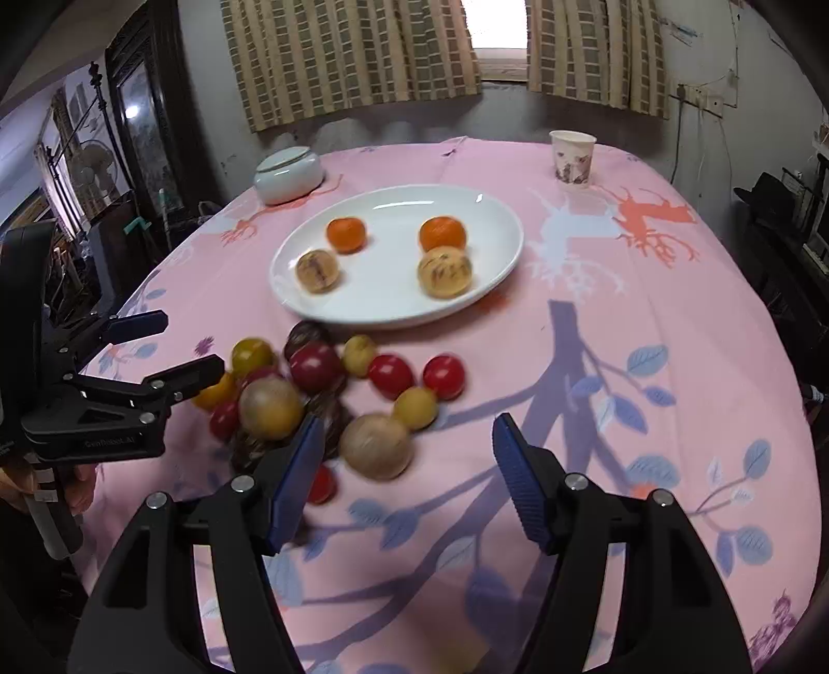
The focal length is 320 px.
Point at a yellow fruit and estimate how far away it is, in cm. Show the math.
Location: (415, 408)
Endpoints: (400, 394), (433, 420)
Size in pixels = √((433 − 400)² + (420 − 394)²) = 42 px
True size ≈ 2.6 cm
Distance from the camera = focal length × true size / size in pixels = 320 × 2.6 / 42 = 19.8 cm
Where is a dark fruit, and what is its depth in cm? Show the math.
Location: (389, 373)
Endpoints: (374, 386), (406, 362)
Size in pixels = √((406 − 374)² + (386 − 362)²) = 40 px
True size ≈ 2.6 cm
Distance from the camera = focal length × true size / size in pixels = 320 × 2.6 / 40 = 20.8 cm
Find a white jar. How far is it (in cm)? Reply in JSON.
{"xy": [289, 174], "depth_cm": 48.7}
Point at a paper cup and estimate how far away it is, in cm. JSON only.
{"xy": [574, 148], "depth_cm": 34.9}
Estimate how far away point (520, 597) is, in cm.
11.7
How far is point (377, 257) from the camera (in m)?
0.329
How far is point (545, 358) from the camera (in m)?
0.219
